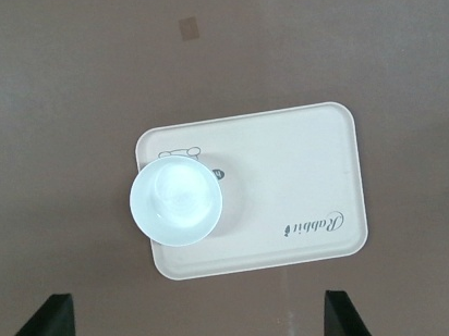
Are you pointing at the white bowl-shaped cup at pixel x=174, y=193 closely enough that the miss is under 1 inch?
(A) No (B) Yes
(A) No
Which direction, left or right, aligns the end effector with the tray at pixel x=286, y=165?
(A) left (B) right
(B) right
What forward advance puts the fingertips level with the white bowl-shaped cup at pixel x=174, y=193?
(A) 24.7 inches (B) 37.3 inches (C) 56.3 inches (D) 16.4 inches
(D) 16.4 inches
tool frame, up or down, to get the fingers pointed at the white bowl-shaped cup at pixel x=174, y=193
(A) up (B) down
(B) down
